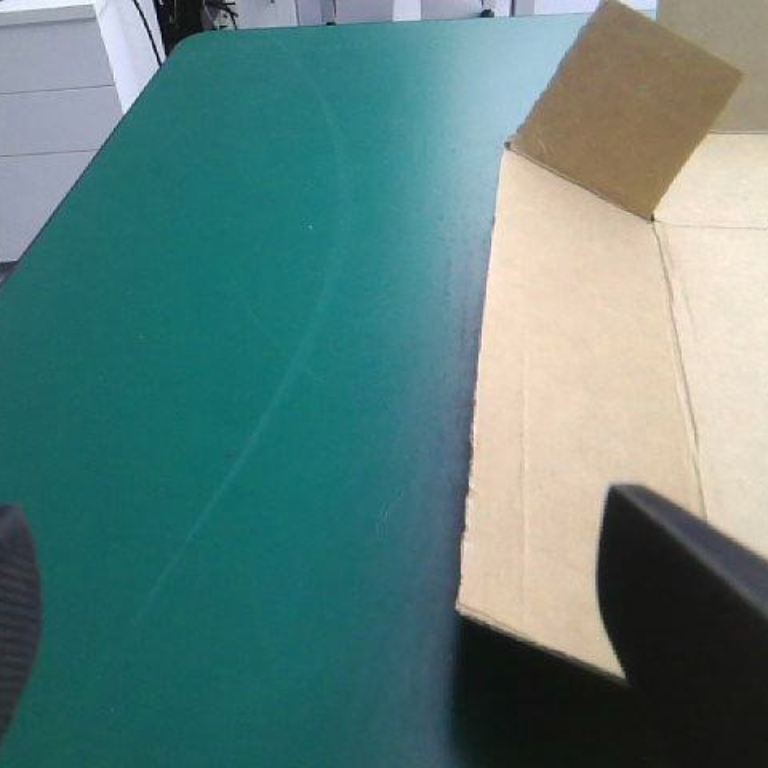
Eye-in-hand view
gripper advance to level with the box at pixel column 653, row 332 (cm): 26
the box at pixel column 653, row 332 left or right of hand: right
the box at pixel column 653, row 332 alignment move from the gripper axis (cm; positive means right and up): (17, -6)
